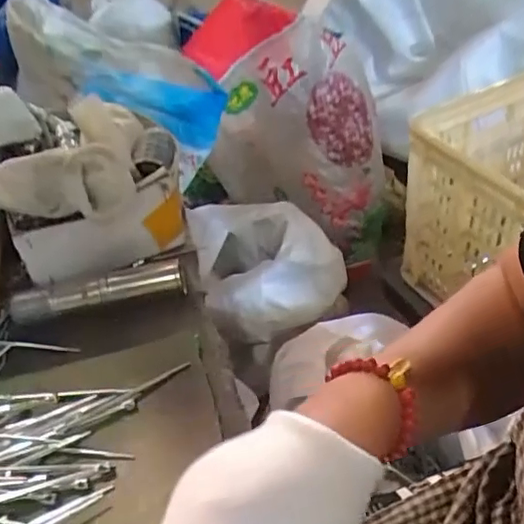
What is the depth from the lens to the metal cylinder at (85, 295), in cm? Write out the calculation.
Edges: (7, 310), (184, 273)
Physical size parallel to the image plane: about 13.5 cm
Size in pixels = sqrt((184 - 7)^2 + (310 - 273)^2) = 181 px
Focal length: about 570 px
Depth = focal length * physical size / size in pixels = 570 * 13.5 / 181 = 42.5 cm
